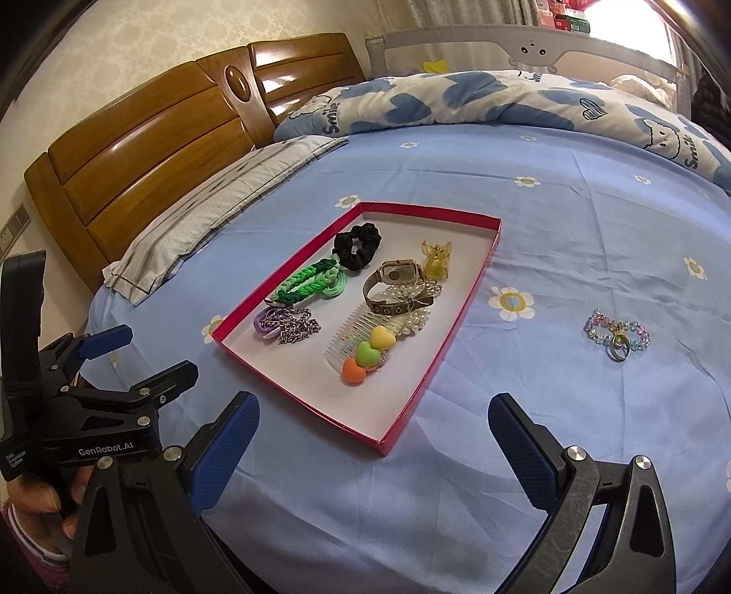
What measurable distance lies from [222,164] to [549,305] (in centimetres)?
108.0

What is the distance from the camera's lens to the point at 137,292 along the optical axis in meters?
0.42

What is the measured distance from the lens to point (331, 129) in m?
0.81

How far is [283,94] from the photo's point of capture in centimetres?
92.9

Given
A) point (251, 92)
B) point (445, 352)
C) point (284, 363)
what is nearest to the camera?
point (445, 352)

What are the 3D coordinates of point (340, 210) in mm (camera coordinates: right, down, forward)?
(-51, -172, 445)

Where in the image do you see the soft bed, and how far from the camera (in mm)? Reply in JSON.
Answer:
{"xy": [570, 191], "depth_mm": 350}

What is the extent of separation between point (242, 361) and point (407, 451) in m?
0.16

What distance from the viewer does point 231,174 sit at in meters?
0.67

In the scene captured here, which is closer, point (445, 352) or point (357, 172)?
point (445, 352)

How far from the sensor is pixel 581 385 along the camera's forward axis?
16.9 centimetres

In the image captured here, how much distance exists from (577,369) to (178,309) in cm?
49.9

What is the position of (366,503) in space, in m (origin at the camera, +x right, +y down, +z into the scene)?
(-0.003, 0.121, 0.152)

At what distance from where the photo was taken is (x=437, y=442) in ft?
0.56

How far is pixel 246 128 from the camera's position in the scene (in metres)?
0.86

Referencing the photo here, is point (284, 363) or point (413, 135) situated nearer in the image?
point (284, 363)

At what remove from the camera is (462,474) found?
0.15 m

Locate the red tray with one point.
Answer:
(474,278)

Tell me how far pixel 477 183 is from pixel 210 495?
506 mm

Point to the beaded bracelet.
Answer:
[617, 335]
